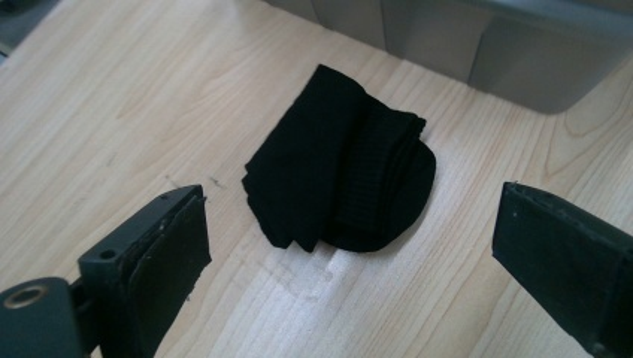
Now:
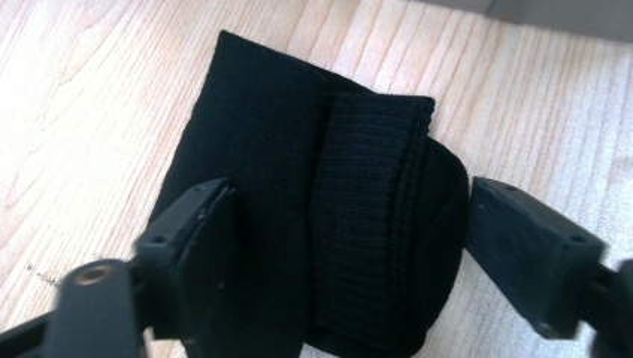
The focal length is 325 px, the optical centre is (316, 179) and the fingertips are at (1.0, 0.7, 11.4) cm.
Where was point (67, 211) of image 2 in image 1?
[198, 148]
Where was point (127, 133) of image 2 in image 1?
[246, 111]
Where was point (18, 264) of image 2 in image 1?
[160, 174]
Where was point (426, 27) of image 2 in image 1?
[433, 85]
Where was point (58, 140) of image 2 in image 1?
[202, 109]
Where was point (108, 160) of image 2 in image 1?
[230, 124]
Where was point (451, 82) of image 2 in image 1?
[441, 117]
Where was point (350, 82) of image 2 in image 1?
[383, 105]
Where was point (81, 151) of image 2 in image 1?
[215, 116]
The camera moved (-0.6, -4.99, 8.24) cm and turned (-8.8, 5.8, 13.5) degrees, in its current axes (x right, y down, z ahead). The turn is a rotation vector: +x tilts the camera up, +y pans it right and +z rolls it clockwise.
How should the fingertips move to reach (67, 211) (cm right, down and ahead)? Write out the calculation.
Same point in image 1: (198, 148)
Lens distortion: small
With the camera's turn undone = (198, 148) rotated by (8.8, -5.8, -13.5) degrees = (146, 129)
Disparity in y = 129 - 211 = -82 px
Pixels from centre = 129 - 179 = -50 px
Depth = (focal length * move down - pixels from centre * move ahead) / disparity = (325 * (-4.99) - (-50) * 8.24) / (-82) = (-1621.75 - (-412)) / (-82) = -1209.75 / (-82) = 14.8 cm
Right of the camera: about -11.5 cm
Down from the camera: about 1.5 cm
From the fingertips = (right, down, depth) - fingertips = (-11.5, 1.5, 14.8) - (1.0, 0.7, 11.4) = (-12.5, 0.8, 3.4) cm
Is that point where the fingertips would close? no
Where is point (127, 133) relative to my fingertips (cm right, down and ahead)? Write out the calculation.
Same point in image 1: (246, 111)
Lens distortion: small
With the camera's turn undone = (246, 111) rotated by (8.8, -5.8, -13.5) degrees = (186, 78)
Disparity in x = 186 - 127 = 59 px
Pixels from centre = 186 - 316 = -130 px
Depth = (focal length * move right - pixels from centre * move ahead) / disparity = (325 * (-0.6) - (-130) * 8.24) / 59 = (-195 - (-1071.2)) / 59 = 876.2 / 59 = 14.9 cm
Right of the camera = (x - centre x) * depth / focal length = (127 - 316) * 14.9 / 325 = -8.7 cm
Down from the camera = (y - centre y) * depth / focal length = (133 - 179) * 14.9 / 325 = -2.1 cm
From the fingertips = (right, down, depth) - fingertips = (-8.7, -2.1, 14.9) - (1.0, 0.7, 11.4) = (-9.7, -2.8, 3.5) cm
Is that point where the fingertips would close? no
